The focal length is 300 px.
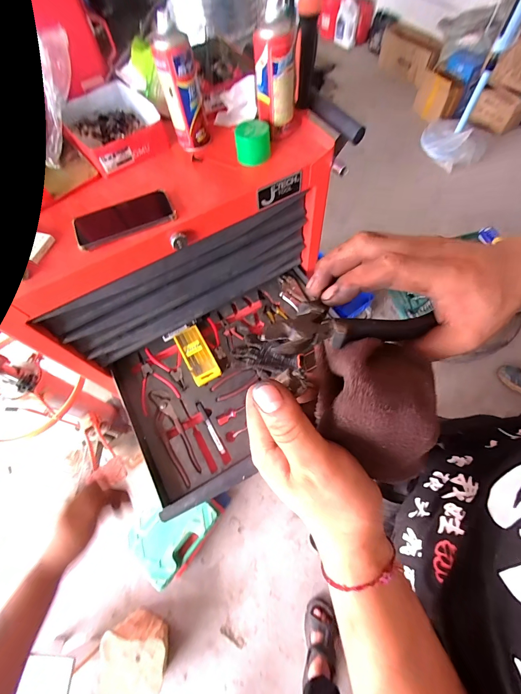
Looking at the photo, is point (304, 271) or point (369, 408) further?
point (304, 271)

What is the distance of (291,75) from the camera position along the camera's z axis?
50.9 centimetres

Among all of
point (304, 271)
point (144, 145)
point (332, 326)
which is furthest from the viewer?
point (304, 271)

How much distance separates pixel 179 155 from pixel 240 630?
147.3 centimetres

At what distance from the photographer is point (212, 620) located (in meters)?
1.074

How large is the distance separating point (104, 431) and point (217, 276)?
0.836m

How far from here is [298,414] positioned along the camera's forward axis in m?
0.174

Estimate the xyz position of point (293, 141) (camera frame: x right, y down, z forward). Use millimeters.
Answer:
(62, -393, 573)

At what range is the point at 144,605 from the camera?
111.0 cm

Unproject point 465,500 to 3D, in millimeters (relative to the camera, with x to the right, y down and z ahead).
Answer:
(174, 131, 254)

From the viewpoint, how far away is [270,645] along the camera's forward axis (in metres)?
1.041

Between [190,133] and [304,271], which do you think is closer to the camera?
[190,133]

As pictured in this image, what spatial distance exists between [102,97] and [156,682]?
157.1 cm

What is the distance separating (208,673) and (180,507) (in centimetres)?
88.6

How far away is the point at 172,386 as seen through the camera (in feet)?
2.475

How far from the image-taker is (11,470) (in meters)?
1.353

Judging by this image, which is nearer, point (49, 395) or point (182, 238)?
point (182, 238)

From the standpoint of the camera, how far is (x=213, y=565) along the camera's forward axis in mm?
1139

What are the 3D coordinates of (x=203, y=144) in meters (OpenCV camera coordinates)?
(-0.114, -0.402, 0.594)

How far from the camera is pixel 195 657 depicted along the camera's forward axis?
40.69 inches

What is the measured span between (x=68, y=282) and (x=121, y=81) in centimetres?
47.0

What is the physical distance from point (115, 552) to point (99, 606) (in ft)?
0.557

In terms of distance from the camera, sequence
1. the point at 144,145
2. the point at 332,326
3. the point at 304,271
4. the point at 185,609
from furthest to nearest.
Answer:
the point at 185,609 → the point at 304,271 → the point at 144,145 → the point at 332,326
